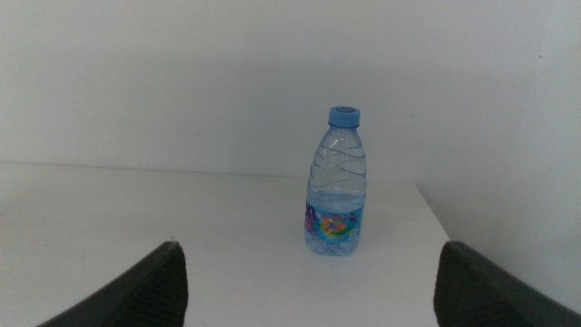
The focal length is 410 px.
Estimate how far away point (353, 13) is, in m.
0.57
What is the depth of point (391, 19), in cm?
57.1
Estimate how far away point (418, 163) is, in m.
0.66
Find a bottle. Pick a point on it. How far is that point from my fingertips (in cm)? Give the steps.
Where the fingertips would meet: at (313, 272), depth ≈ 11.9 cm
Bottle: at (336, 186), depth ≈ 43.7 cm
Ahead = object depth − fingertip depth = 43.7 − 11.9 = 31.8 cm
Right of the fingertips ≈ 4.2 cm
Down from the fingertips ≈ -0.7 cm
Straight-line distance = √(ahead² + right² + down²) = √(31.8² + 4.2² + (-0.7)²) = 32.1 cm
